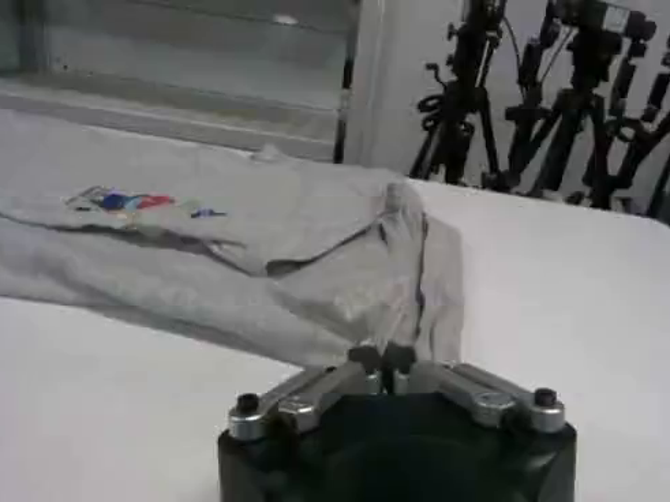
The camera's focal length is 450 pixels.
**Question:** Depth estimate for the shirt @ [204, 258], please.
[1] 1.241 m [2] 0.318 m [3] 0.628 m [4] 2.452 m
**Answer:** 2

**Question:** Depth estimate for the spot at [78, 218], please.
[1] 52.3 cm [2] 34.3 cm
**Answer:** 2

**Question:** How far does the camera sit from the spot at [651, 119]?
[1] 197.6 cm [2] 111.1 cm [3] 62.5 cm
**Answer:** 2

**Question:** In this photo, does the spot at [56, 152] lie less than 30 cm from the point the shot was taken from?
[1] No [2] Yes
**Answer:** 1

